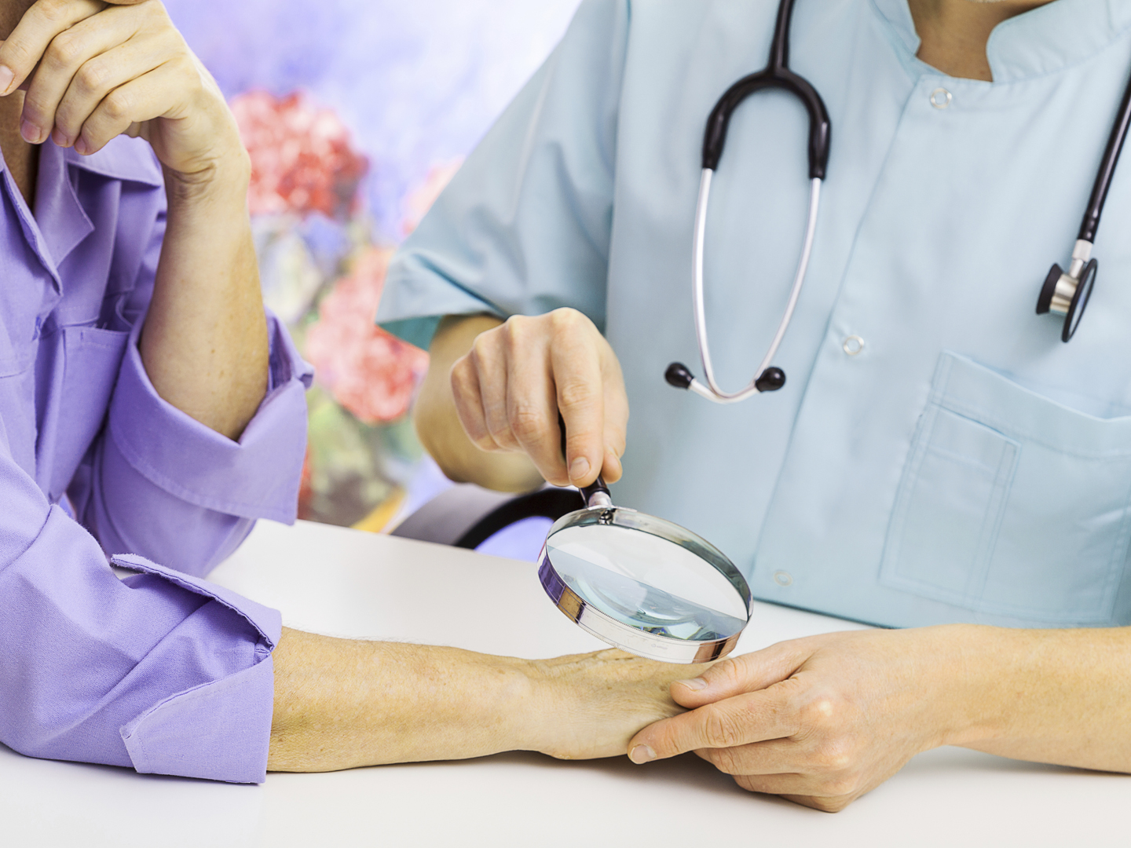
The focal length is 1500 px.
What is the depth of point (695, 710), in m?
0.636
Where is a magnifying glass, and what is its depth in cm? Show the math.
Pixel: (642, 583)
Edges: (550, 532), (740, 634)
Span in pixels = sqrt((740 - 550)**2 + (634 - 532)**2) = 216 px
Actual span ~ 9.1 cm
Distance from the camera = focal length * actual span / span in pixels = 1500 * 9.1 / 216 = 63.2 cm
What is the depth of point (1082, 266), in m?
0.725
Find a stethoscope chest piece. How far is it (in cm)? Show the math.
Pixel: (1068, 295)
Edges: (1061, 339), (1092, 259)
Span in pixels = sqrt((1092 - 1061)**2 + (339 - 259)**2) = 86 px
Actual span ~ 4.2 cm
Distance from the camera = focal length * actual span / span in pixels = 1500 * 4.2 / 86 = 73.3 cm
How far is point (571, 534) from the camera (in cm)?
64.8
